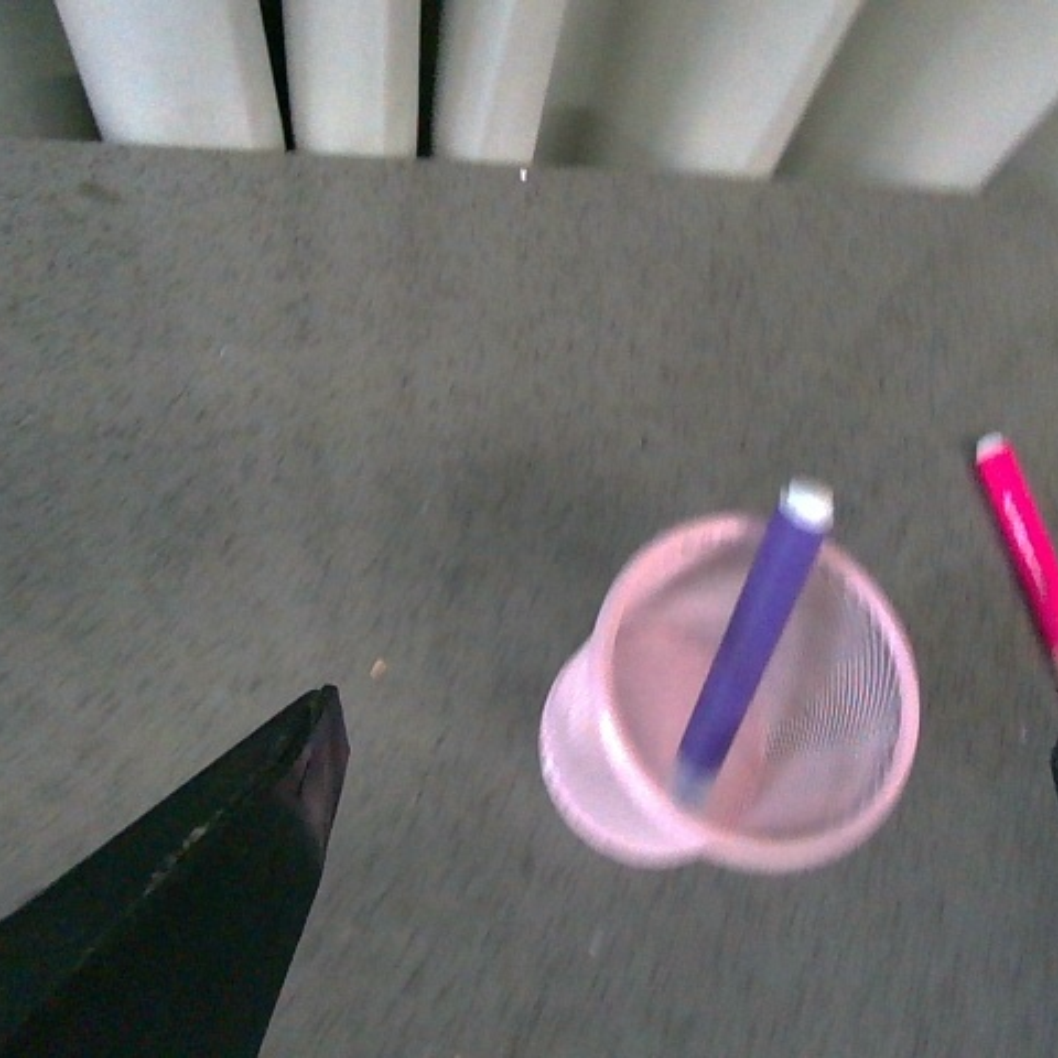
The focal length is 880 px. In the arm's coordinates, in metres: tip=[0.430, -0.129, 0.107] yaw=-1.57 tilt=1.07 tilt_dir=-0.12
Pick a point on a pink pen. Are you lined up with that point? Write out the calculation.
Pink pen: pixel (1021, 523)
Going straight down, the gripper lands at: (490, 933)
Offset right in the image ≈ 0.220 m
Offset up in the image ≈ 0.173 m
Image right, in the arm's axes = (cos(yaw), sin(yaw)) = (cos(-1.57), sin(-1.57)) = (0.001, -1.000)
Image up, in the arm's axes = (-sin(yaw), cos(yaw)) = (1.000, 0.001)
Move = offset right × image right + offset up × image up = 0.220 × (0.001, -1.000) + 0.173 × (1.000, 0.001) = (0.173, -0.220) m
Target = tip + move = (0.430, -0.129) + (0.173, -0.220) = (0.603, -0.349) m
Length of the move = √(0.173² + (-0.220)²) = 0.280 m
Lined up (within 0.02 m)? 0.280 ≥ 0.02, so no
